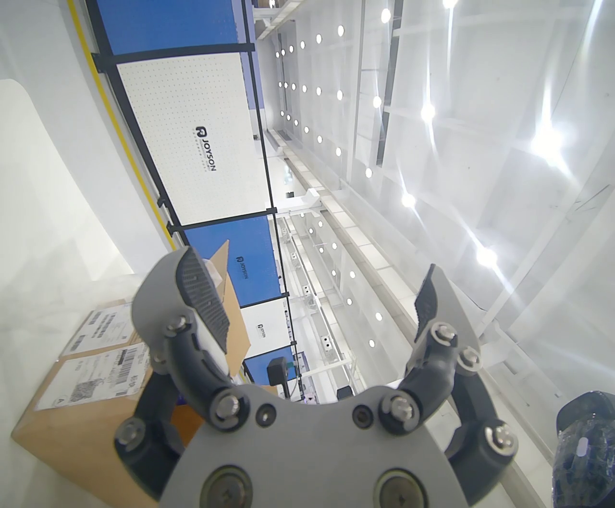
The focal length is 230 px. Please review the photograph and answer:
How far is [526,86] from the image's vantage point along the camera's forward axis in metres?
3.081

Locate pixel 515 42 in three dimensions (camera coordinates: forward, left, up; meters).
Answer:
(2.984, -3.015, 3.173)

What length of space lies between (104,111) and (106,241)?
74.27 inches

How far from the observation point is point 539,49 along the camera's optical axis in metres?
2.754

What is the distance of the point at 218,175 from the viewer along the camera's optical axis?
227.2cm

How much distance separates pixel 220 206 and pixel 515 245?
4.752 metres

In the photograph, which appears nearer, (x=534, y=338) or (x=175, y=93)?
(x=175, y=93)

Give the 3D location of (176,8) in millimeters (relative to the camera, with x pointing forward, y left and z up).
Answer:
(1449, 969, 1720)

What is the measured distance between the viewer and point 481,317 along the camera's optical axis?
4.447 m

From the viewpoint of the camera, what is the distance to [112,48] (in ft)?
4.876

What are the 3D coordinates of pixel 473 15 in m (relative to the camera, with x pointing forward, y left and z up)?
(3.308, -2.624, 3.930)

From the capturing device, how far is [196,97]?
1827 mm

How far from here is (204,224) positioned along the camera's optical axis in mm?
2536

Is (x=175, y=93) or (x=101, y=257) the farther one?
(x=175, y=93)

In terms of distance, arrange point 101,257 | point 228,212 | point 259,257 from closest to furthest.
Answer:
point 101,257 → point 228,212 → point 259,257

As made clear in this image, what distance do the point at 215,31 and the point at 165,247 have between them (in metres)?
1.885

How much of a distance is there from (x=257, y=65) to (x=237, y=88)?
29.7cm

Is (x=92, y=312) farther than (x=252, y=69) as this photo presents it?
No

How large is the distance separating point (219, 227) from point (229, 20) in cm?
181.3

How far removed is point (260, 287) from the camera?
334.1 cm

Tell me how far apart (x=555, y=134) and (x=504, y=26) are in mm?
1851

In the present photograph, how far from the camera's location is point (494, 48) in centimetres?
327.3

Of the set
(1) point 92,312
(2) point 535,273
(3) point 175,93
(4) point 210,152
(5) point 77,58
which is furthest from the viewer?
(2) point 535,273
